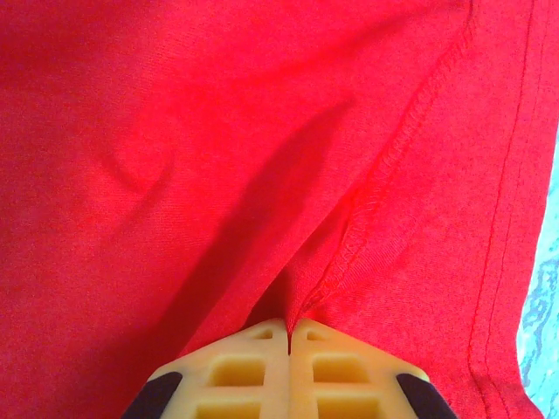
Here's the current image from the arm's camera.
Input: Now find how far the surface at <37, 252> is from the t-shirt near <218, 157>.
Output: About 5.2 cm.
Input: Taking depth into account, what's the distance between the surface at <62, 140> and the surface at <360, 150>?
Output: About 8.0 cm.
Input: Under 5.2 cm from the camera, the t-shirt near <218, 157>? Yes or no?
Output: No.
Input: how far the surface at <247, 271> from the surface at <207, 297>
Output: About 1.4 cm.
